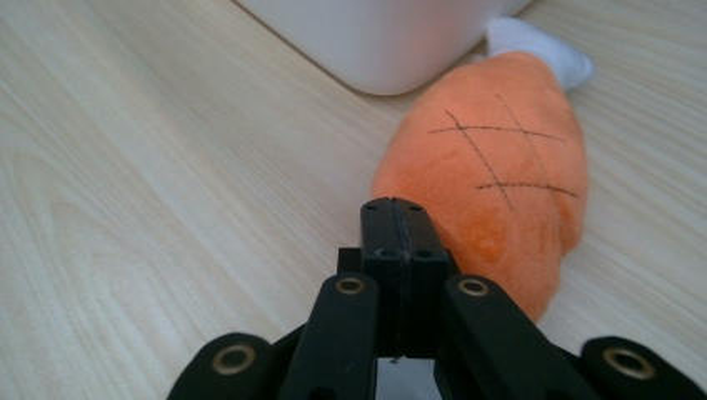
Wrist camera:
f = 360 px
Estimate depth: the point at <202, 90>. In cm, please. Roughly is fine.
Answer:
20 cm
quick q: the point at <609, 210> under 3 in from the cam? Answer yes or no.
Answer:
no
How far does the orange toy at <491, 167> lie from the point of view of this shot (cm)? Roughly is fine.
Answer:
10 cm
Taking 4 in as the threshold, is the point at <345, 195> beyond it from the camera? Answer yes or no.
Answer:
yes
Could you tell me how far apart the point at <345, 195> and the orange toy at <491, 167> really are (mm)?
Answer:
83 mm
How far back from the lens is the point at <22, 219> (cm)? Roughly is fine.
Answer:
17 cm
